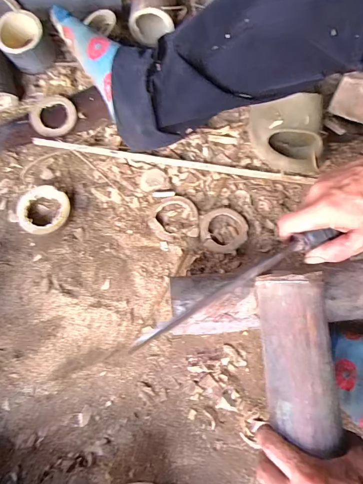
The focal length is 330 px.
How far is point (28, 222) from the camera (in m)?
0.468
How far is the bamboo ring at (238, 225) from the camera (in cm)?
47.6
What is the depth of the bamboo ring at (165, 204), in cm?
48.0
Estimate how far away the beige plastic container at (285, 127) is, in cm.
48.9
